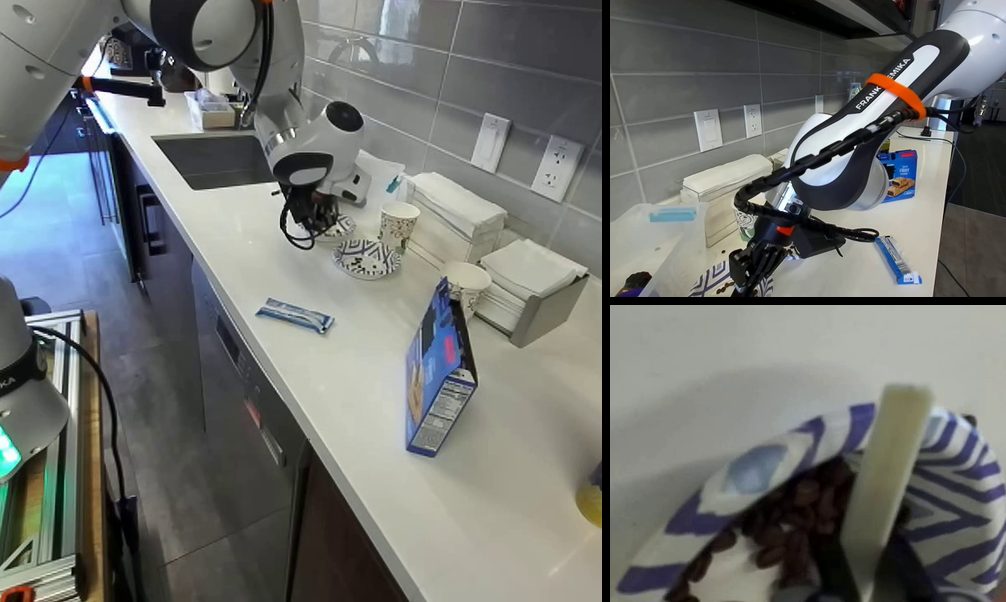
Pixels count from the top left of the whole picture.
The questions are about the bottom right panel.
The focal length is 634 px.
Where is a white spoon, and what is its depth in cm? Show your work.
Position in the image: (888, 458)
Edges: (854, 483), (901, 499)
Span in the image = sqrt((901 - 854)^2 + (499 - 483)^2) = 50 px
Actual span ≈ 1.2 cm
Distance = focal length * actual span / span in the image = 634 * 1.2 / 50 = 15.2 cm
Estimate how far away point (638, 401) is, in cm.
15.2
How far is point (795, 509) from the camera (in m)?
0.189
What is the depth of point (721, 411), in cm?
16.6
